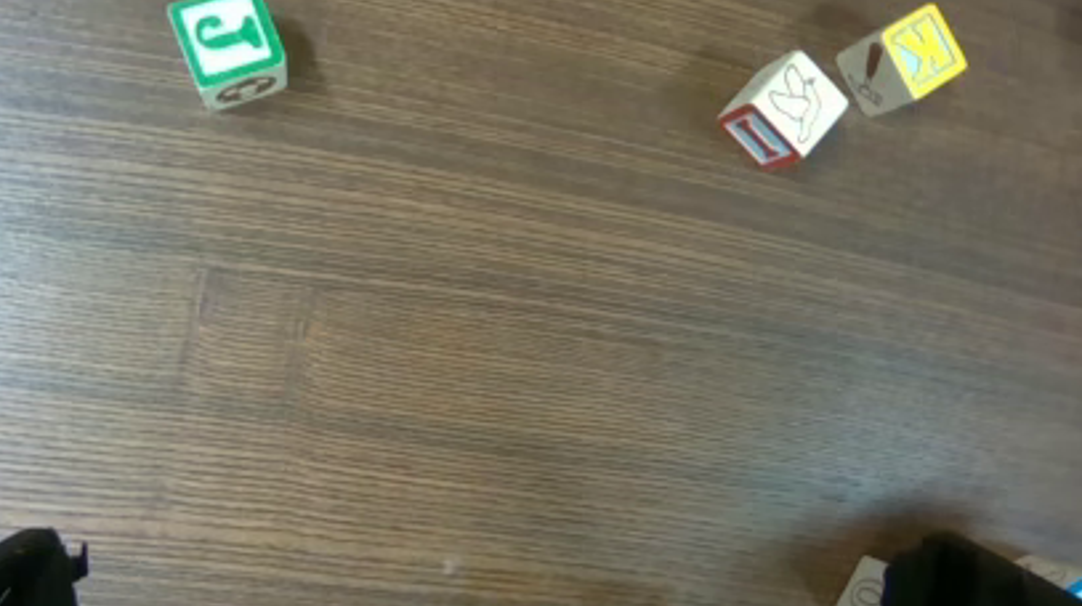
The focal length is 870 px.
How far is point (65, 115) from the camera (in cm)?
29.4
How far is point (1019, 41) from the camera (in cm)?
38.0
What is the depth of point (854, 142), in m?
0.36
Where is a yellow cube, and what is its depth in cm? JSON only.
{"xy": [918, 51], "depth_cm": 33.3}
